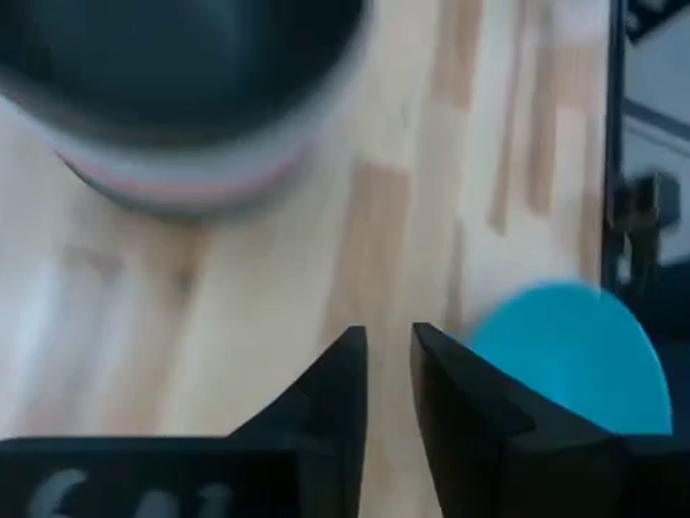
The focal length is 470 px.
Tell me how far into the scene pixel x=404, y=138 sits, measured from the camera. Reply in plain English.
Pixel x=404, y=138 lies at roughly 0.386 m from the camera.
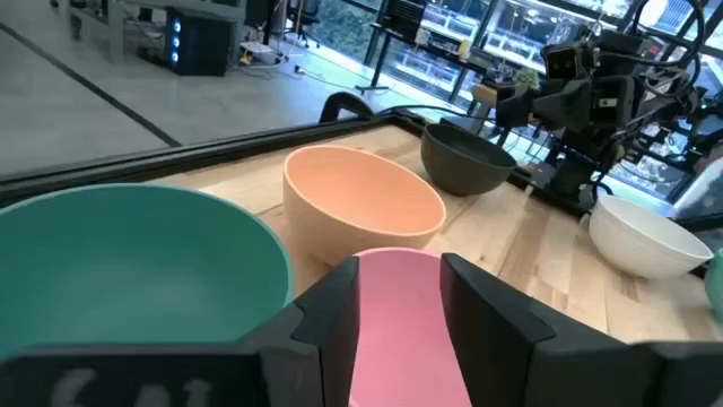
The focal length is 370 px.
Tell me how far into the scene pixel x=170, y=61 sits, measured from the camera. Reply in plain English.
Pixel x=170, y=61 lies at roughly 3.301 m from the camera.
